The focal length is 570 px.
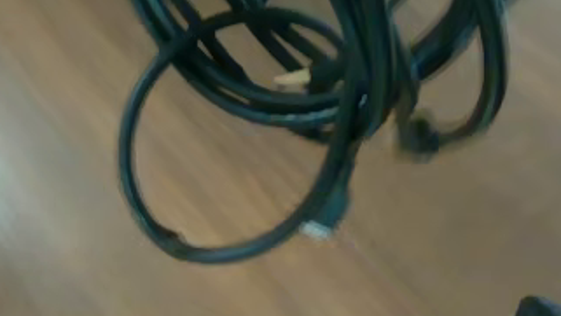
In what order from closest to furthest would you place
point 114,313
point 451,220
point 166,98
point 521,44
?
point 114,313 → point 451,220 → point 166,98 → point 521,44

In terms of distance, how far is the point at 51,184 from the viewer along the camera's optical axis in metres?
0.529

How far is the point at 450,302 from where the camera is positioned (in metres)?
0.501

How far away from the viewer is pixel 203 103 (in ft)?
1.868

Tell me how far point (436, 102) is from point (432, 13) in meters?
0.113

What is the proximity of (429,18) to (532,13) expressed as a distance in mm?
113

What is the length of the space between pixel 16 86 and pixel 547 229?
0.533 metres

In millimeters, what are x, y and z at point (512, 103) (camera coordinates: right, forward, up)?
(231, 582, 55)

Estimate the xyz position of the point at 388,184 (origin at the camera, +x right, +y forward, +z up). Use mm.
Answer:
(100, 542, -23)

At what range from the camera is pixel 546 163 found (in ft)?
1.825

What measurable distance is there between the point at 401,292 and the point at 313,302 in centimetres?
7.5

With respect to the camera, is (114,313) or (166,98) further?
(166,98)

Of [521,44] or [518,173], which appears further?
[521,44]

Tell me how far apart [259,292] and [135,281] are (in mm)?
109

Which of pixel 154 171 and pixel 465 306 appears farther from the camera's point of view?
pixel 154 171

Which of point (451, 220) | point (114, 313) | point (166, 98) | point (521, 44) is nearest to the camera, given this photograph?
point (114, 313)

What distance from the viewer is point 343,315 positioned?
49.3cm

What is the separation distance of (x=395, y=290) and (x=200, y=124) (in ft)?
0.776

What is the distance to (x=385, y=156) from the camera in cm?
55.3

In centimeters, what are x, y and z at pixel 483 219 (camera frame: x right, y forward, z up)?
(18.2, 53.2, -5.4)

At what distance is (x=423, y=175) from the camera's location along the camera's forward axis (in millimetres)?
546

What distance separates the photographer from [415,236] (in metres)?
0.523

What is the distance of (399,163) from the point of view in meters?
0.552
